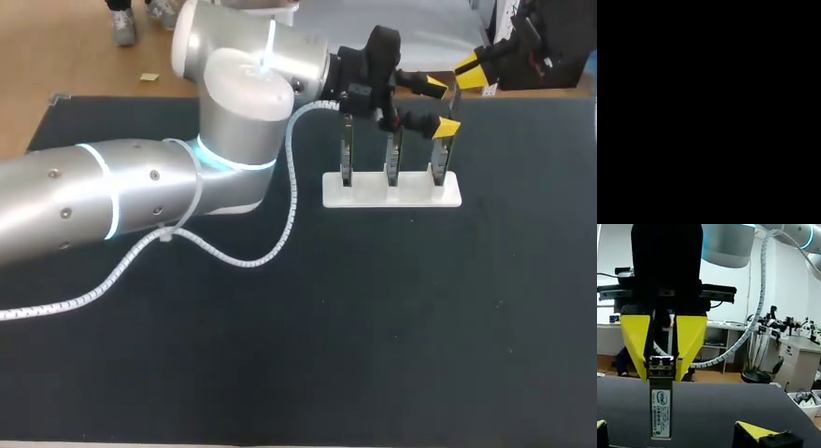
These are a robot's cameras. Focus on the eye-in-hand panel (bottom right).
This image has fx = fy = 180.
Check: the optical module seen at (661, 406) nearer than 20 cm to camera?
yes
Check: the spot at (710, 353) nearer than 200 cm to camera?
no
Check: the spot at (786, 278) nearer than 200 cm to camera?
no
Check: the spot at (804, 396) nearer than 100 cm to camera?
no
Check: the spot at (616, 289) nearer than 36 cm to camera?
yes
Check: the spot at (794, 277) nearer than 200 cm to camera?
no
